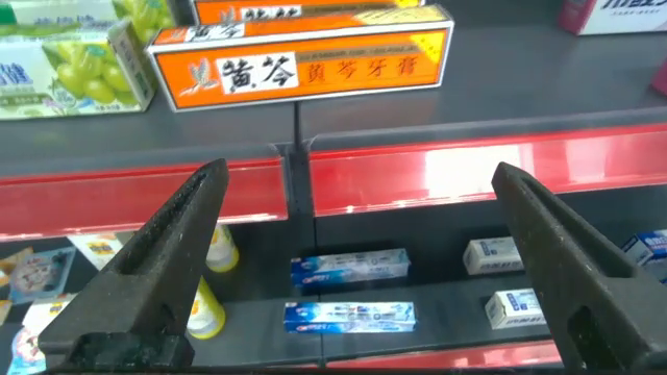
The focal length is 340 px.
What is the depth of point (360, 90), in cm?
24.1
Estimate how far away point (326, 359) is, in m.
0.522
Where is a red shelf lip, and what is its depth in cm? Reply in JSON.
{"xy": [413, 175], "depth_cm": 21.7}
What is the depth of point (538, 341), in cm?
52.0
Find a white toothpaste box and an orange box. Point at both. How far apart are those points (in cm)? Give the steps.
White toothpaste box: at (513, 308), depth ≈ 51.2 cm
Orange box: at (371, 51), depth ≈ 22.1 cm
Offset in the image plane ≈ 36.6 cm
Depth offset = 51.2 - 22.1 = 29.1 cm
Total distance = sqrt(offset in the image plane^2 + depth offset^2) = sqrt(36.6^2 + 29.1^2) = 46.8 cm
